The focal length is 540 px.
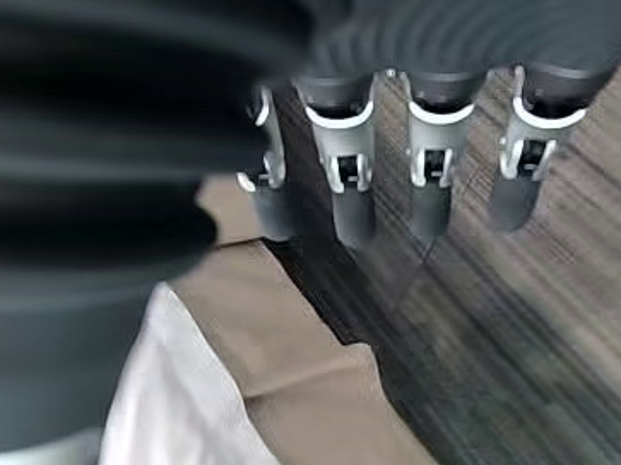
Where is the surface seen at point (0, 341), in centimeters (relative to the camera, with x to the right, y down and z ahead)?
(-5.5, 2.0, 10.1)

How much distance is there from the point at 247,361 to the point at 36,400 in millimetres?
455

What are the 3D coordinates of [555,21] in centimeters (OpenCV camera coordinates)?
(3.8, -3.2, 8.6)

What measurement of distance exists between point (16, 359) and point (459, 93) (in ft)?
0.35

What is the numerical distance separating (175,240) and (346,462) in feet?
1.53

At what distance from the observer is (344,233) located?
0.635ft

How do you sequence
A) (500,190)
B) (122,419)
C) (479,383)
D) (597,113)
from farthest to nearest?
(479,383) > (597,113) > (122,419) > (500,190)

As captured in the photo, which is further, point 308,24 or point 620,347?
point 620,347

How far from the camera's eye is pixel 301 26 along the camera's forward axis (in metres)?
0.07

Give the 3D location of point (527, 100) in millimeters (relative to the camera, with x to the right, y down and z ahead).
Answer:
(53, -32, 133)

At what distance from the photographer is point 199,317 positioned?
58.5 cm

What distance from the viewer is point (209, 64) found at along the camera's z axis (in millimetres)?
70

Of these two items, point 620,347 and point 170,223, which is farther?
point 620,347

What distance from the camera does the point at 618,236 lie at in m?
0.61

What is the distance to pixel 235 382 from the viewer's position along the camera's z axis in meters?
0.53

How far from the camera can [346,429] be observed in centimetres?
53.7

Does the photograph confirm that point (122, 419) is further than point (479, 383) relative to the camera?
No

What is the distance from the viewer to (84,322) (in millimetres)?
108

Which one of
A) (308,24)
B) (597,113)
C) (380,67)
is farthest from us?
(597,113)

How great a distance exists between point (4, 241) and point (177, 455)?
1.350 ft

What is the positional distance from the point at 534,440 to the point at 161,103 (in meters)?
0.77

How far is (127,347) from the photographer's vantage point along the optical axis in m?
0.12
